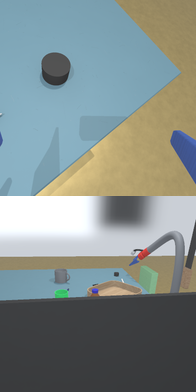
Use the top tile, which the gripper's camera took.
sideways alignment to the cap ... left: 43 mm
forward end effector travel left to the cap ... 133 mm
